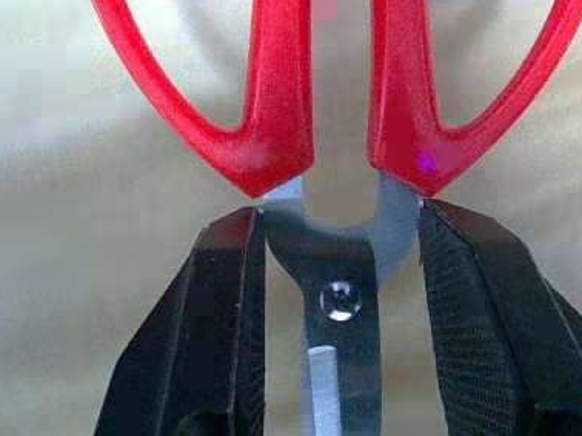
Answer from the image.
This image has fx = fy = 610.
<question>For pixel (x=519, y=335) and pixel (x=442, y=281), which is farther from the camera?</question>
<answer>pixel (x=442, y=281)</answer>
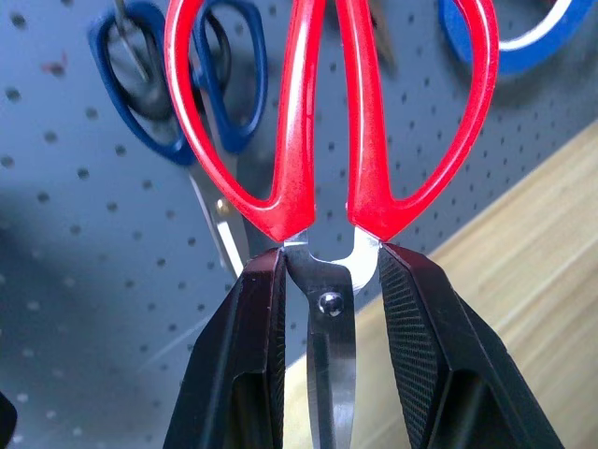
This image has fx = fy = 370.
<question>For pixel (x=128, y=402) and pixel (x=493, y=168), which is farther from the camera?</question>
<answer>pixel (x=493, y=168)</answer>
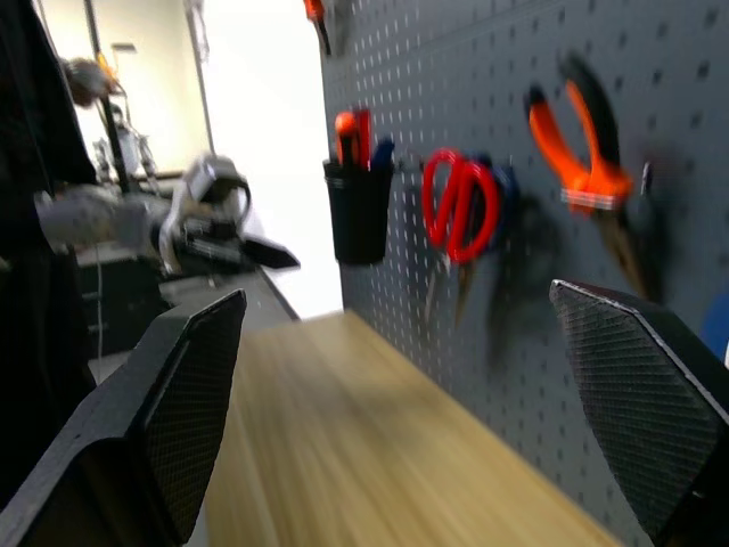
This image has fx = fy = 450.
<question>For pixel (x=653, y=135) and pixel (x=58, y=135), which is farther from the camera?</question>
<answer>pixel (x=58, y=135)</answer>
